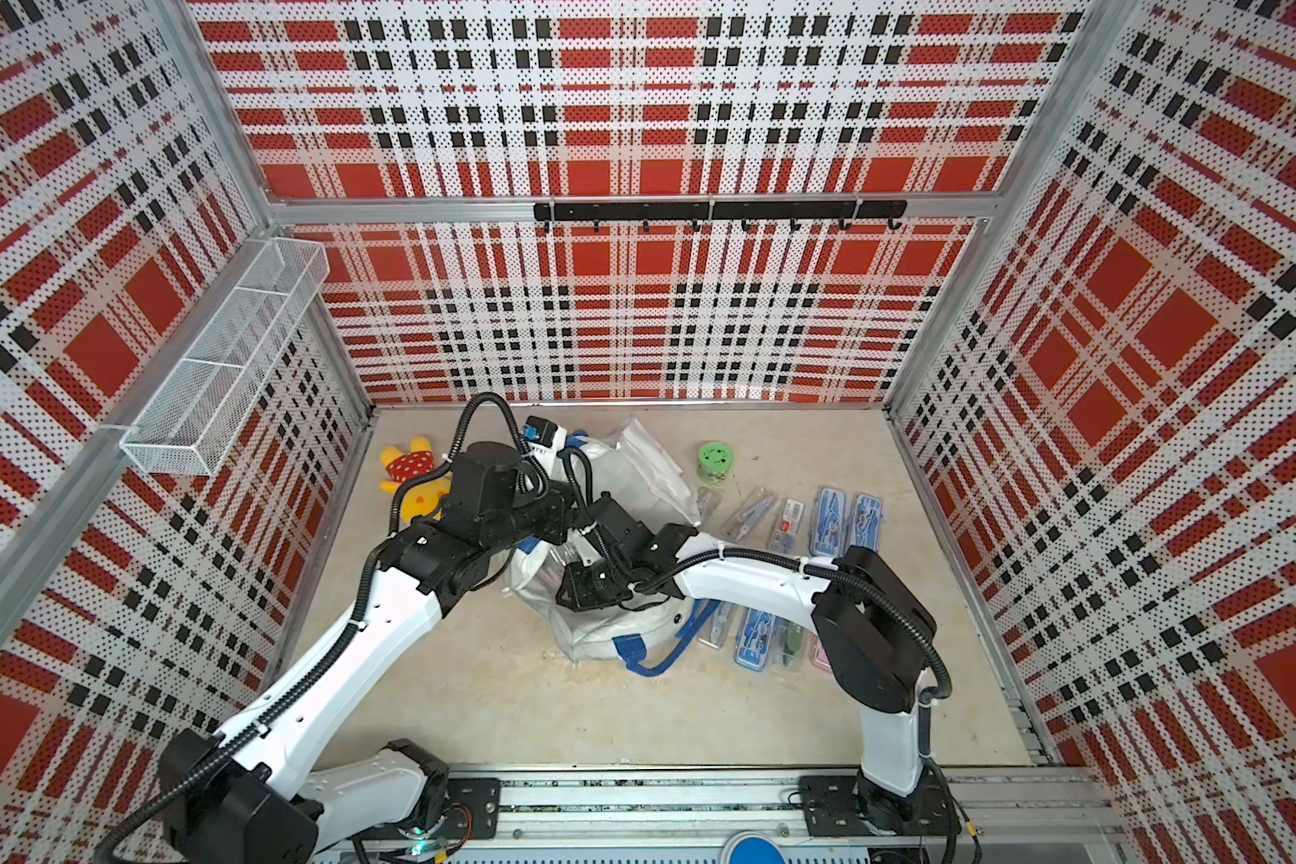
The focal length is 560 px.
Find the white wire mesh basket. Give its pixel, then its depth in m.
(188, 425), 0.695 m
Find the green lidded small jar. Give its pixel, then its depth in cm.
(715, 458), 108.3 cm
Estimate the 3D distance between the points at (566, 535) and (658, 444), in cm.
29.8
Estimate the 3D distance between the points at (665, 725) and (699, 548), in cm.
34.8
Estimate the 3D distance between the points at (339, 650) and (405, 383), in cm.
88.8
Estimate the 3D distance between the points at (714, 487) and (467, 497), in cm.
64.0
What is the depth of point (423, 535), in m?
0.539
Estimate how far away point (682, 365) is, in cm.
122.7
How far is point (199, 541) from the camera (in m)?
0.780
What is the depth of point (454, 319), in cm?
111.7
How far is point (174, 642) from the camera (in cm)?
73.2
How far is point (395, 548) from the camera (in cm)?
53.3
